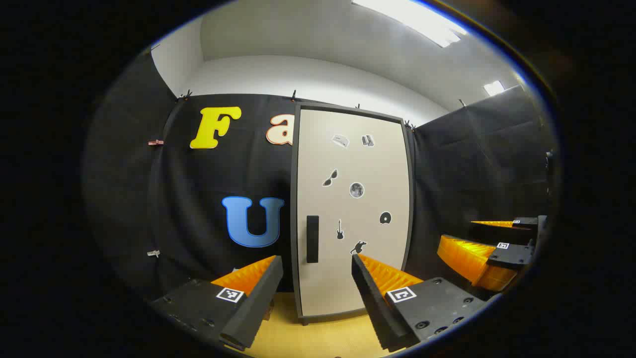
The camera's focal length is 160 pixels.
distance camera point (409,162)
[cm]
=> ~45.2 centimetres
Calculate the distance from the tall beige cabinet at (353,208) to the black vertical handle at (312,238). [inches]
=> ~5.6 inches
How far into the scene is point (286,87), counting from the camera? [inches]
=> ~38.4 inches
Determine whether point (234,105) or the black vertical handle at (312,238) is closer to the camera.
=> The black vertical handle at (312,238)
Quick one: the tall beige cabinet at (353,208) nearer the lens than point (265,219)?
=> Yes
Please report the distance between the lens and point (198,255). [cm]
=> ~62.5 centimetres
